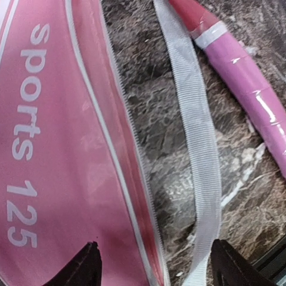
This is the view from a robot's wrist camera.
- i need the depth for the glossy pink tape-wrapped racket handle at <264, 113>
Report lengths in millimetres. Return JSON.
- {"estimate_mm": 120}
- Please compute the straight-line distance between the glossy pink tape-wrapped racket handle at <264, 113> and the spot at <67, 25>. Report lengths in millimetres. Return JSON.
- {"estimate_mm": 144}
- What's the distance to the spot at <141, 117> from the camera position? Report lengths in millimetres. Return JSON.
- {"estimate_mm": 125}
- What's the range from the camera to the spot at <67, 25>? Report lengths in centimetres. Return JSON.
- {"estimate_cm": 11.3}
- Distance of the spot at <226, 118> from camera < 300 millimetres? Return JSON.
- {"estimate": true}
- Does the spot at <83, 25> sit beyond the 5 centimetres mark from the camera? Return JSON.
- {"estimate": true}
